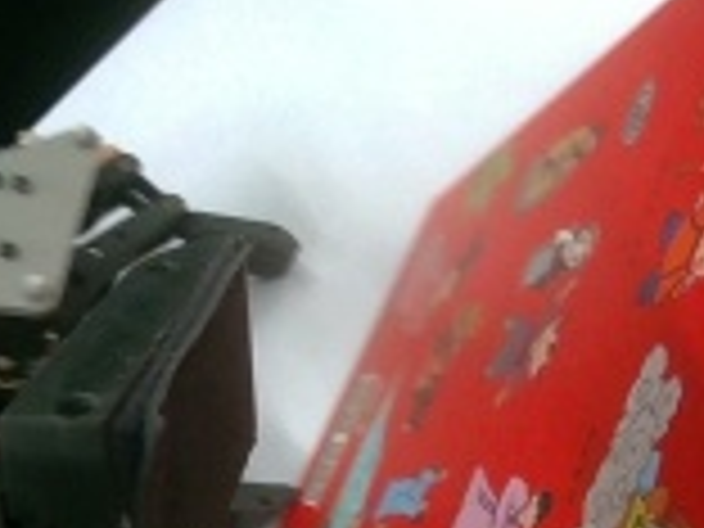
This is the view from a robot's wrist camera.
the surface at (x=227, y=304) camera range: 0.094 meters.
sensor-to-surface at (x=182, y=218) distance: 0.355 meters.
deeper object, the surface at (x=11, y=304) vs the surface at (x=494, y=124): The surface at (x=494, y=124).
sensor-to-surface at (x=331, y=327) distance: 0.355 meters.
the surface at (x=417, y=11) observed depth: 0.412 meters.
